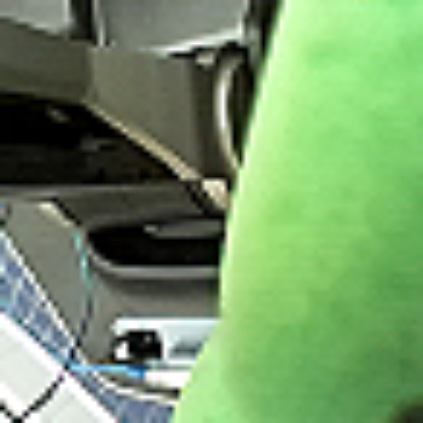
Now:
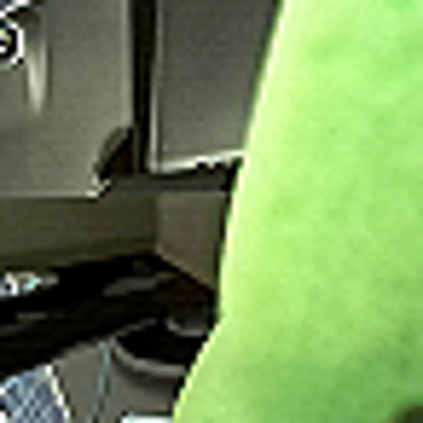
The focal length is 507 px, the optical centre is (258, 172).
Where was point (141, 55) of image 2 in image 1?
out of view
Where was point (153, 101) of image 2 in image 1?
out of view
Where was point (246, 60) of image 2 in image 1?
out of view
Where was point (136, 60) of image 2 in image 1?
out of view
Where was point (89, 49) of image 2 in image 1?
out of view
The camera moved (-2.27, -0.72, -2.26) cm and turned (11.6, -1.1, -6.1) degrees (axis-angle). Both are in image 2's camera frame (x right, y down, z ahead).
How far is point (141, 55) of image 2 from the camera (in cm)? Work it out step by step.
Match in image 1: out of view, so can't triangulate
Depth ≈ 53.8 cm
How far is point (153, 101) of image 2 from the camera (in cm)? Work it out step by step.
Match in image 1: out of view, so can't triangulate
Depth ≈ 53.7 cm
